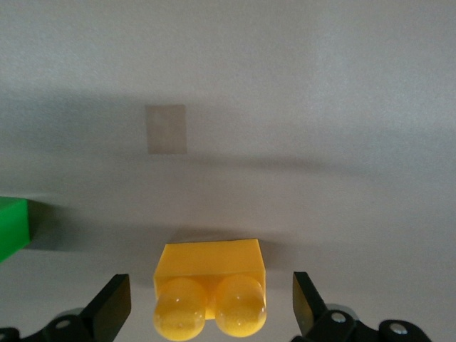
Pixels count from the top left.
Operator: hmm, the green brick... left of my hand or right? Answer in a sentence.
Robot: The answer is left.
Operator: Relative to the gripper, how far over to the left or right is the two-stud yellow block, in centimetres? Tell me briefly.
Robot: Best guess: 0.4 cm left.
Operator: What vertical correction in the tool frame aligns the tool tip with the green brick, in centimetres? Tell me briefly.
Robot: 2.5 cm up.
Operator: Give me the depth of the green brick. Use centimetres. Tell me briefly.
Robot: Looks like 16.5 cm.
